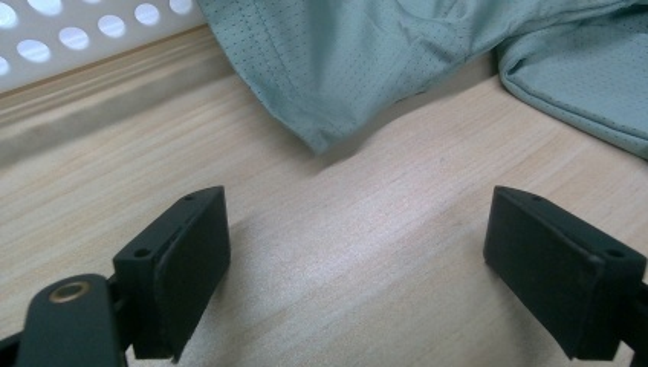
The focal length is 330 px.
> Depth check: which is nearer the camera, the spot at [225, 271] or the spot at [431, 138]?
the spot at [225, 271]
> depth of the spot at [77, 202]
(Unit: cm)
11cm
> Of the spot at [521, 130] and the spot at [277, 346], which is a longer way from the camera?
the spot at [521, 130]
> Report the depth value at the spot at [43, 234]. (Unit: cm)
11cm
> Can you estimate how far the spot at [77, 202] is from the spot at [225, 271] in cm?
6cm
